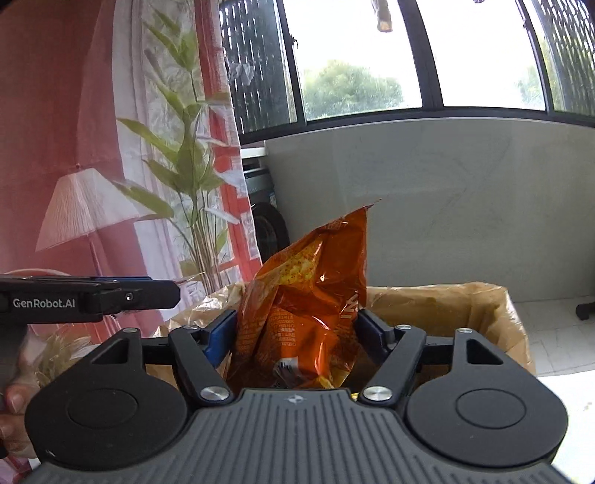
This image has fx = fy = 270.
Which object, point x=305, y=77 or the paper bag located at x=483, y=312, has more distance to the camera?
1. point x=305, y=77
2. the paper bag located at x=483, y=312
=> 1
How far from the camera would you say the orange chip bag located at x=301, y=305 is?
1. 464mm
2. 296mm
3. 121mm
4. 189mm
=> 3
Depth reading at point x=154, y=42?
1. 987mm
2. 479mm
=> 2
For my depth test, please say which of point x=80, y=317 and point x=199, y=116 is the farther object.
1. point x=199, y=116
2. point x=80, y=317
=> 1
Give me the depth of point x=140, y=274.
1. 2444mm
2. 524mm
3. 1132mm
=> 2
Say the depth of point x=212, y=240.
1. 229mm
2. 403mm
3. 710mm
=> 3
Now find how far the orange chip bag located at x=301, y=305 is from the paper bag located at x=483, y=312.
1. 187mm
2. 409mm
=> 1
